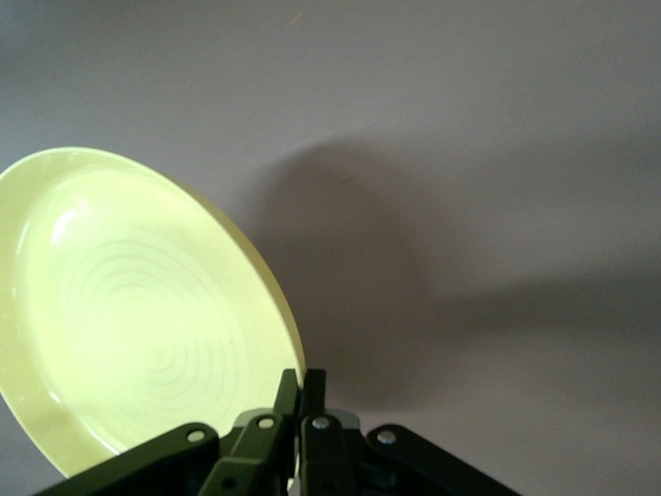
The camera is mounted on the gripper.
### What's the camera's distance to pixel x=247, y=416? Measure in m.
about 0.126 meters

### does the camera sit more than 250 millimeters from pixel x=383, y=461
nope

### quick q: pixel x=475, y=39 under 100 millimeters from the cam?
nope

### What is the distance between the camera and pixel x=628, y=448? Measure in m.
about 0.223 meters

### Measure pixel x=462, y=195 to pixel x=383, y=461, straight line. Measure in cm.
about 15.8 centimeters

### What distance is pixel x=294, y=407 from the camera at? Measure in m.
about 0.130 meters

